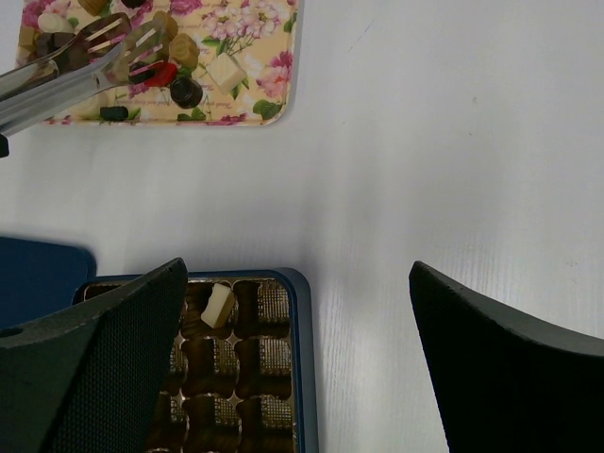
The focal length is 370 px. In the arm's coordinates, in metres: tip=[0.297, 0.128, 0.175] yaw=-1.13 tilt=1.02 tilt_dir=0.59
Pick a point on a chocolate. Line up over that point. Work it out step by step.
Chocolate: at (185, 90)
Spot straight below the gripper: (344, 272)
Error right in the picture ≈ -0.138 m
Error up in the picture ≈ 0.160 m
Picture right, in the arm's axes = (cos(yaw), sin(yaw)) = (cos(-1.13), sin(-1.13)) = (0.427, -0.904)
Picture up, in the arm's axes = (-sin(yaw), cos(yaw)) = (0.904, 0.427)
Move = error right × picture right + error up × picture up = -0.138 × (0.427, -0.904) + 0.160 × (0.904, 0.427) = (0.086, 0.193) m
Goal = tip + move = (0.297, 0.128) + (0.086, 0.193) = (0.383, 0.321) m
Length of the move = √(0.086² + 0.193²) = 0.211 m
Lined up before the move (within 0.02 m)? 0.211 ≥ 0.02, so no
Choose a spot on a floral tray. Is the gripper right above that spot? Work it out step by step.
Floral tray: at (250, 30)
Spot straight below the gripper: (344, 272)
Error right in the picture ≈ -0.083 m
Error up in the picture ≈ 0.220 m
Picture right, in the arm's axes = (cos(yaw), sin(yaw)) = (cos(-1.13), sin(-1.13)) = (0.427, -0.904)
Picture up, in the arm's axes = (-sin(yaw), cos(yaw)) = (0.904, 0.427)
Move = error right × picture right + error up × picture up = -0.083 × (0.427, -0.904) + 0.220 × (0.904, 0.427) = (0.163, 0.169) m
Goal = tip + move = (0.297, 0.128) + (0.163, 0.169) = (0.460, 0.297) m
Length of the move = √(0.163² + 0.169²) = 0.235 m
Lined up (within 0.02 m)? 0.235 ≥ 0.02, so no
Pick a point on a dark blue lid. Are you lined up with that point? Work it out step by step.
Dark blue lid: at (42, 274)
Spot straight below the gripper: (344, 272)
Error right in the picture ≈ -0.299 m
Error up in the picture ≈ -0.005 m
Picture right, in the arm's axes = (cos(yaw), sin(yaw)) = (cos(-1.13), sin(-1.13)) = (0.427, -0.904)
Picture up, in the arm's axes = (-sin(yaw), cos(yaw)) = (0.904, 0.427)
Move = error right × picture right + error up × picture up = -0.299 × (0.427, -0.904) + (-0.005) × (0.904, 0.427) = (-0.132, 0.268) m
Goal = tip + move = (0.297, 0.128) + (-0.132, 0.268) = (0.165, 0.396) m
Length of the move = √((-0.132)² + 0.268²) = 0.299 m
Lined up (within 0.02 m)? 0.299 ≥ 0.02, so no
